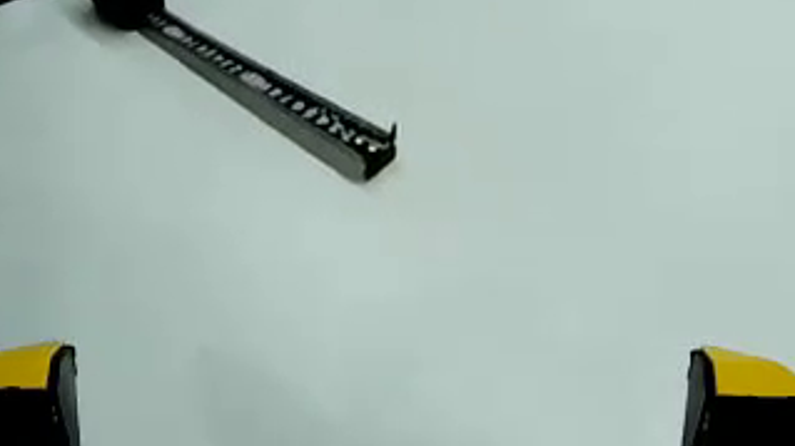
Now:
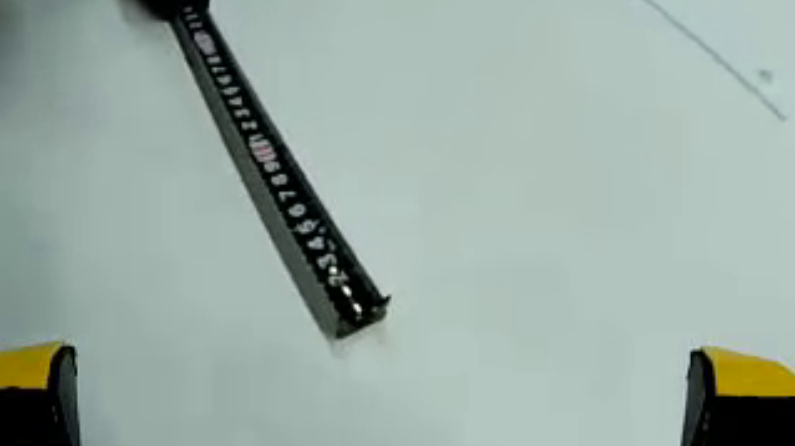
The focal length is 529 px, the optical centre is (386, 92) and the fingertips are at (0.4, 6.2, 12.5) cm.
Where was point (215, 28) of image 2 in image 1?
[179, 20]
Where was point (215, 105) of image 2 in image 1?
[203, 70]
